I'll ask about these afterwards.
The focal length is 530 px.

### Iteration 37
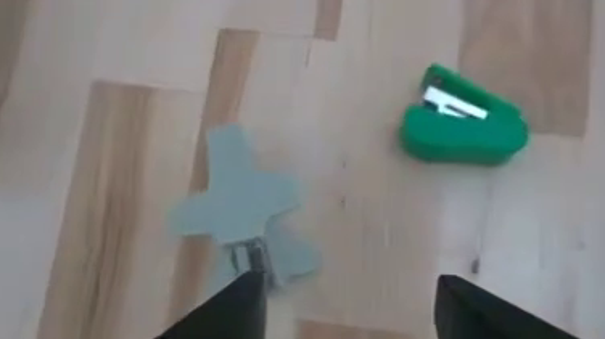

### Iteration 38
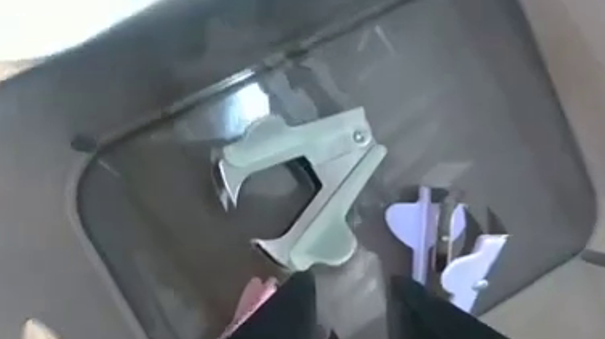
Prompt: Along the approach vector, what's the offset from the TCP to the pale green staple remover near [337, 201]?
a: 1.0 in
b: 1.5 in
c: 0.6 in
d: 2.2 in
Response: d

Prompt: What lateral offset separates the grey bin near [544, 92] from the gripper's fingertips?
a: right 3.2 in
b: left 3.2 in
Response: a

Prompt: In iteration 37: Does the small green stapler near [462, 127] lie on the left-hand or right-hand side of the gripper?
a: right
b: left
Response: a

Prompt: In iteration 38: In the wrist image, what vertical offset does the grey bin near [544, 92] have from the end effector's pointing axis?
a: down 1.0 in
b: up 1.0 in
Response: b

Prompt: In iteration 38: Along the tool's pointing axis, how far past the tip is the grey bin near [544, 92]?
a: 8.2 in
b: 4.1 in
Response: b

